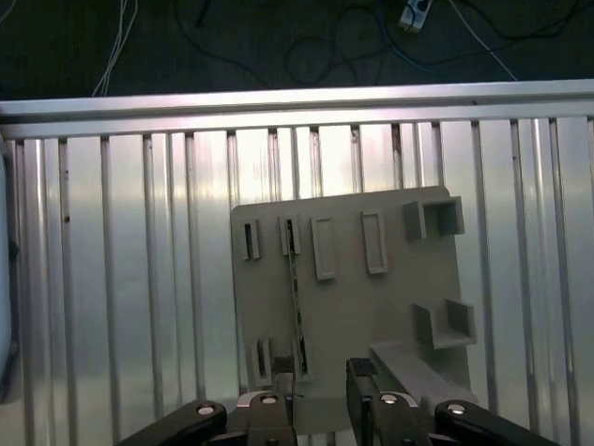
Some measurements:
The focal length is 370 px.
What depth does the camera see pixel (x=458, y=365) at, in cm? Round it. Roughly 35 cm
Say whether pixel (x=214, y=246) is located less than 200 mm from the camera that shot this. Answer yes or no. No
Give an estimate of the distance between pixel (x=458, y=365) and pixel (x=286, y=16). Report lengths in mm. Roughly 1194 mm
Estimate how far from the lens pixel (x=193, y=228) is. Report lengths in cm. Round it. Roughly 35 cm
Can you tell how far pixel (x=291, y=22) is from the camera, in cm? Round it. Roughly 121 cm
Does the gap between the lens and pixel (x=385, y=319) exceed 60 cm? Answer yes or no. No
